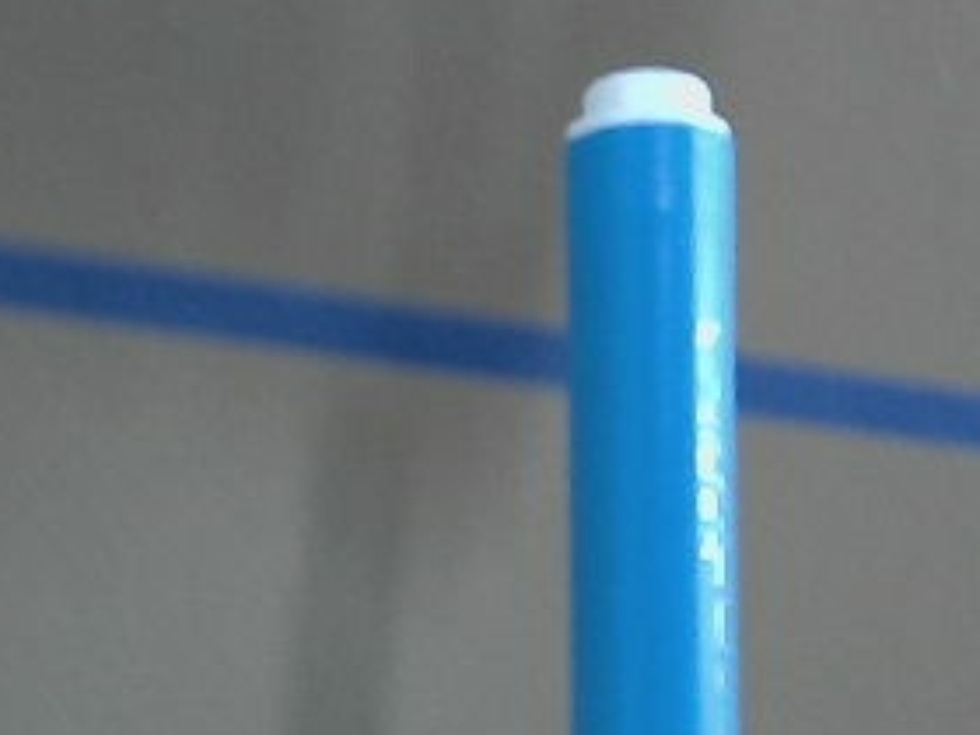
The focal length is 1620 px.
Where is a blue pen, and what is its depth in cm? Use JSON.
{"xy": [649, 141], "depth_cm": 15.0}
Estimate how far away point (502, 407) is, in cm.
26.7
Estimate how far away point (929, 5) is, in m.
0.274
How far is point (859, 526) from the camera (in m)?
0.286
